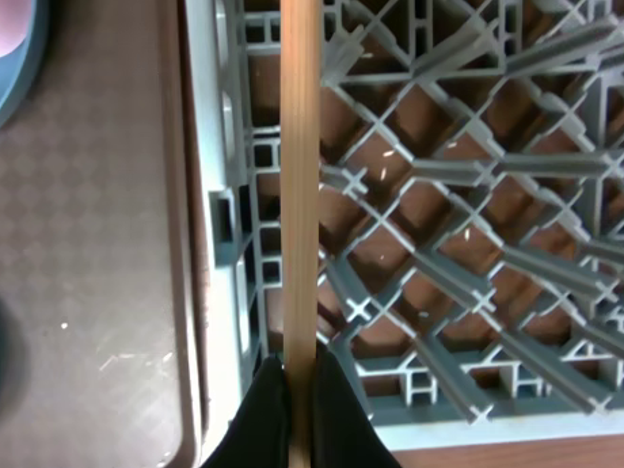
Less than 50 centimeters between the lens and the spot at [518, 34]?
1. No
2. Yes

2

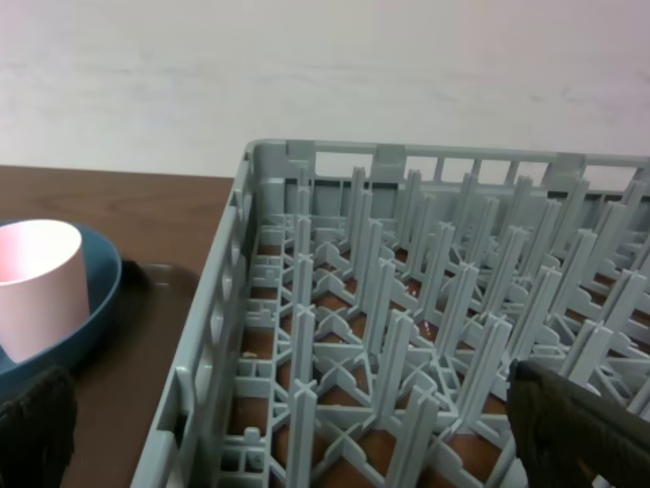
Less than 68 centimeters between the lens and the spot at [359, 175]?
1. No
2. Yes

2

